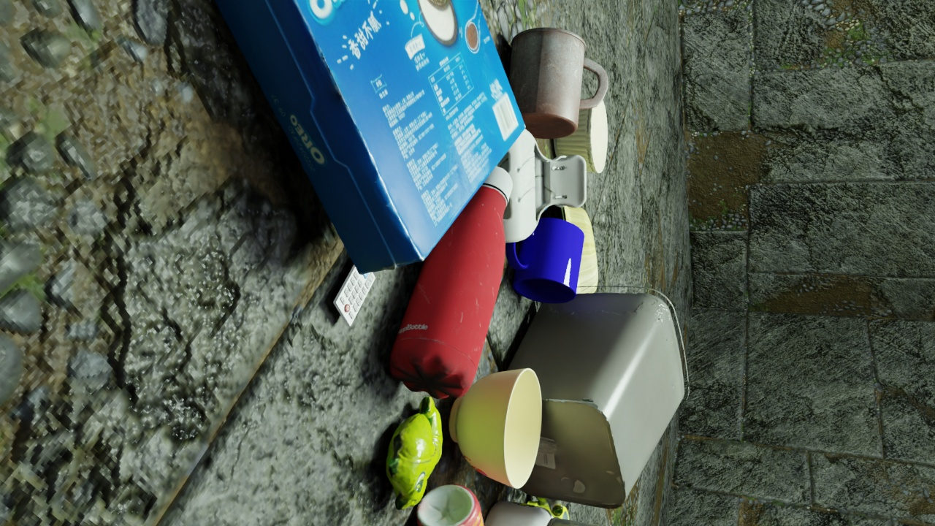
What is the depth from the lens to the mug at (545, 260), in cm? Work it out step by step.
Edges: (548, 217), (548, 303)
True size parallel to the image plane ≈ 10.9 cm
Size in pixels = 303 − 217 = 86 px
Focal length ≈ 670 px
Depth = focal length × true size ÷ size in pixels = 670 × 10.9 ÷ 86 = 84.9 cm
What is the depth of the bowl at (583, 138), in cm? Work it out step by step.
Edges: (600, 102), (600, 173)
True size parallel to the image plane ≈ 10.8 cm
Size in pixels = 173 − 102 = 71 px
Depth = focal length × true size ÷ size in pixels = 670 × 10.8 ÷ 71 = 101.9 cm
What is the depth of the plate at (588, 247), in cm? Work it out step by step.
Edges: (576, 207), (590, 293)
True size parallel to the image plane ≈ 12.9 cm
Size in pixels = √((590 − 576)² + (293 − 207)²) = 87 px
Depth = focal length × true size ÷ size in pixels = 670 × 12.9 ÷ 87 = 99.3 cm
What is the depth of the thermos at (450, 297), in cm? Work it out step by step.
Edges: (498, 167), (431, 395)
True size parallel to the image plane ≈ 21.9 cm
Size in pixels = √((498 − 431)² + (395 − 167)²) = 238 px
Depth = focal length × true size ÷ size in pixels = 670 × 21.9 ÷ 238 = 61.7 cm
